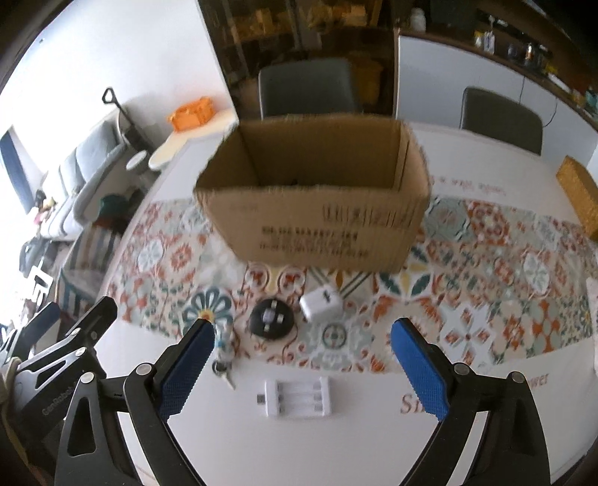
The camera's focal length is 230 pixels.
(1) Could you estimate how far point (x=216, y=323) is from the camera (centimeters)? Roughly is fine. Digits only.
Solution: 30
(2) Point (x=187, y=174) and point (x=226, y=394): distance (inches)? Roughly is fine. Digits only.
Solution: 20
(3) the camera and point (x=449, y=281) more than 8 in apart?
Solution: yes
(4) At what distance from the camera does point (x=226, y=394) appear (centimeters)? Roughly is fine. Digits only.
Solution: 25
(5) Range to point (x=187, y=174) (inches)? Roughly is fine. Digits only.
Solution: 20
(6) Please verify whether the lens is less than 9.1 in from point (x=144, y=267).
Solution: no
